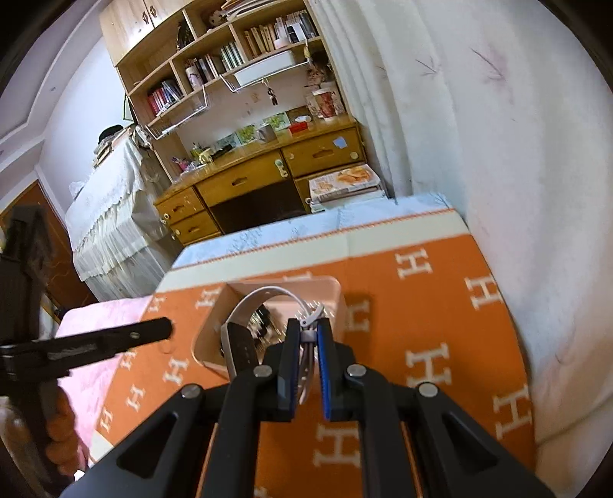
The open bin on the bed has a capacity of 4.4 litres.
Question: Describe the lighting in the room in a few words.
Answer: Bright and mostly even

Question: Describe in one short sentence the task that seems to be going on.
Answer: A gripper is handling a curved, headphone-like object at an open bin.

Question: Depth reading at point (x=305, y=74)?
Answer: Approx. 1061 mm.

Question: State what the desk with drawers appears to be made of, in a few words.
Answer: Wood

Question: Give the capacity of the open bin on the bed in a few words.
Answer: 4.4 litres

